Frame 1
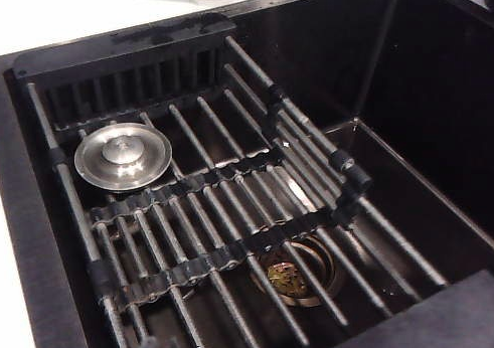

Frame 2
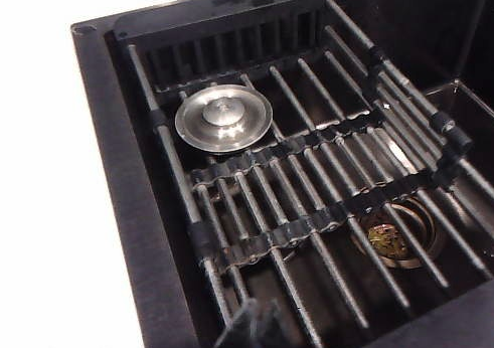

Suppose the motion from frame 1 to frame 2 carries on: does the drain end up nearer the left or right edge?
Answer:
right
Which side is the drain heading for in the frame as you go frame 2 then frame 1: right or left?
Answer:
left
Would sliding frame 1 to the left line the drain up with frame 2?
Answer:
no
